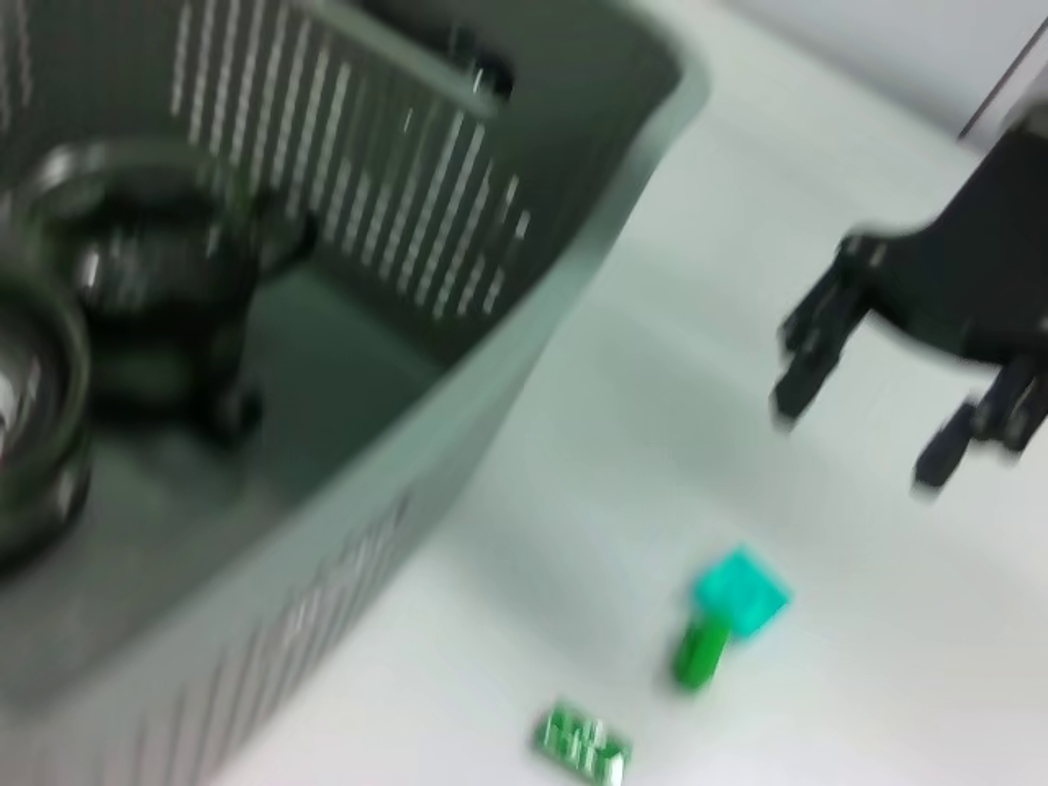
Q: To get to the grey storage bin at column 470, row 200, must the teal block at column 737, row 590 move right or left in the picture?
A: left
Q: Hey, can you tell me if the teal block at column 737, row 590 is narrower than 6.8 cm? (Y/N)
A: Y
